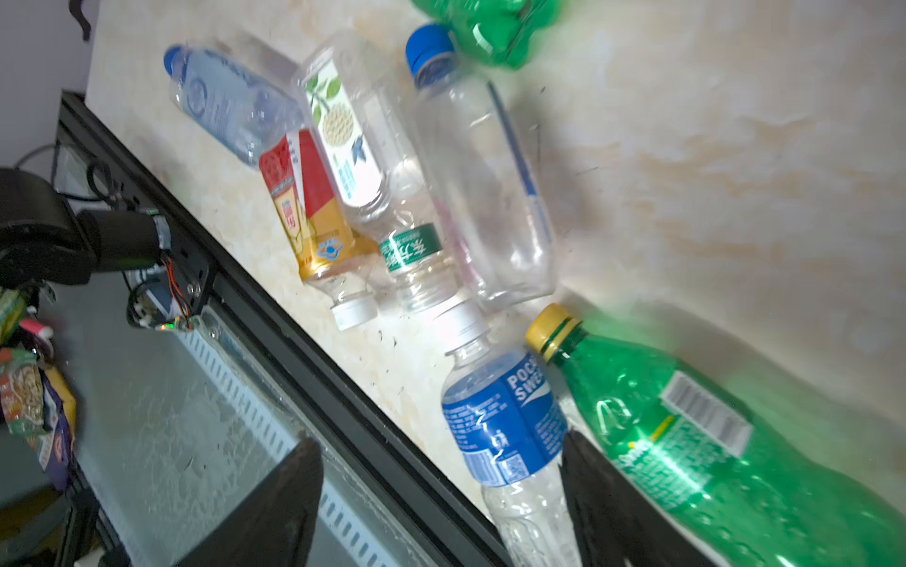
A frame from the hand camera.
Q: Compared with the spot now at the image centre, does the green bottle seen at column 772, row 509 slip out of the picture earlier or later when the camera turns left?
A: earlier
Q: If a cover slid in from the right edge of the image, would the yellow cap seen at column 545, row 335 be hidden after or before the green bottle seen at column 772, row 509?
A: after
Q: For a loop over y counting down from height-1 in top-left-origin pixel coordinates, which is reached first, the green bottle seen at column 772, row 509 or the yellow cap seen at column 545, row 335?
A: the green bottle
